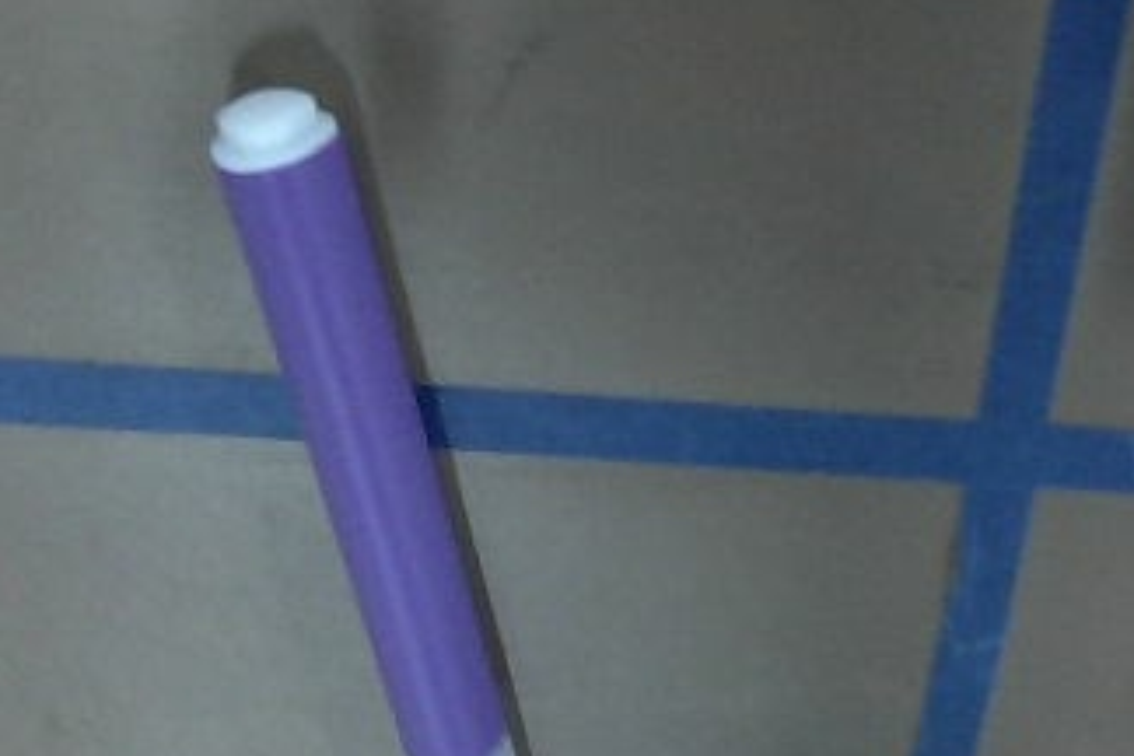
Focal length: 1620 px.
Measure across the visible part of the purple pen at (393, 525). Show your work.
Real size: about 1.5 cm
Edges: (342, 542), (445, 509)
Apparent size = sqrt((445 - 342)^2 + (542 - 509)^2) = 108 px
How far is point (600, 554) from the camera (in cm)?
23.2
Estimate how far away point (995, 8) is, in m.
0.201
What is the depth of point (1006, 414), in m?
0.225
